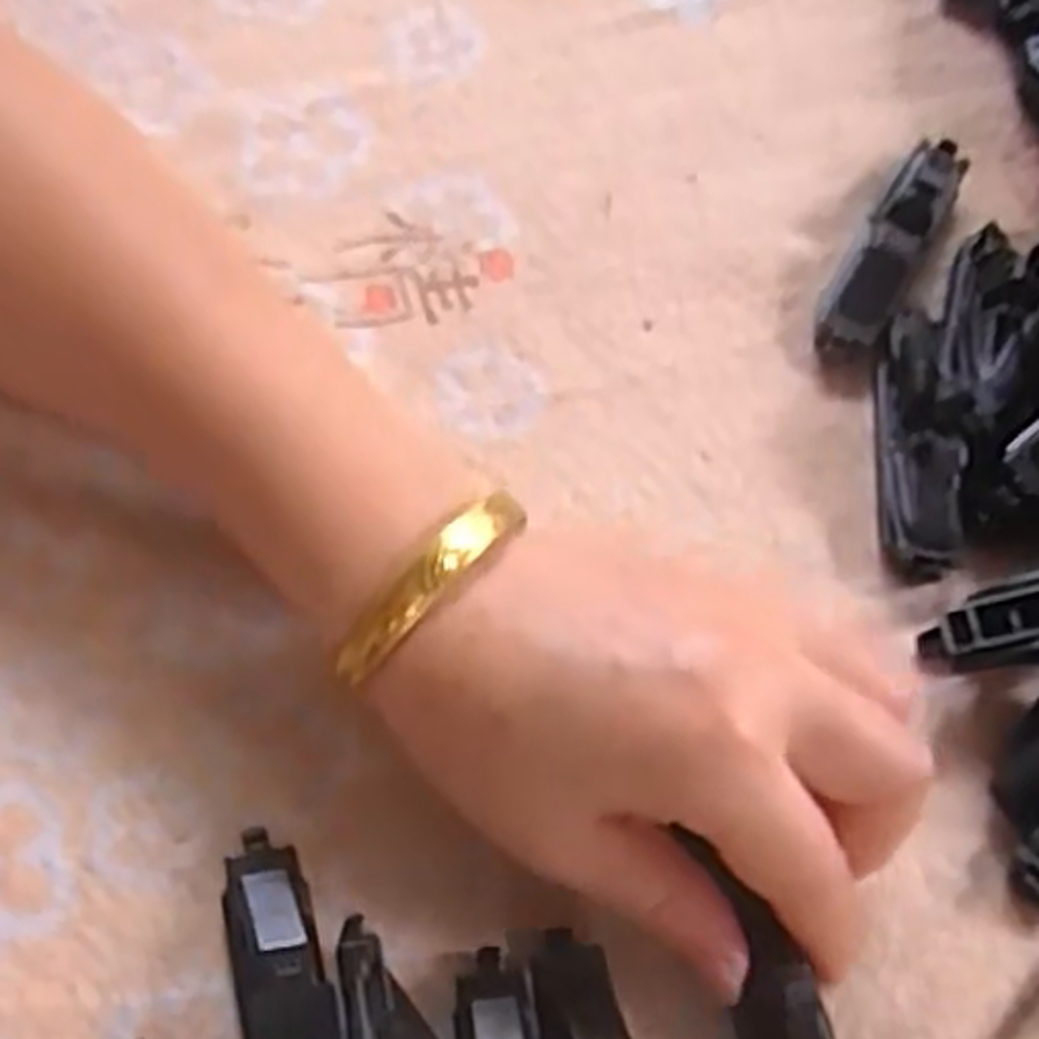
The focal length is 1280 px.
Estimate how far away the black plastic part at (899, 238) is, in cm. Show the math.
Opposite edges: (952, 141), (827, 362)
Actual span ≈ 7.1 cm
Span in pixels = √((952 - 827)² + (362 - 141)²) = 254 px
Distance = focal length × actual span / span in pixels = 1280 × 7.1 / 254 = 35.8 cm
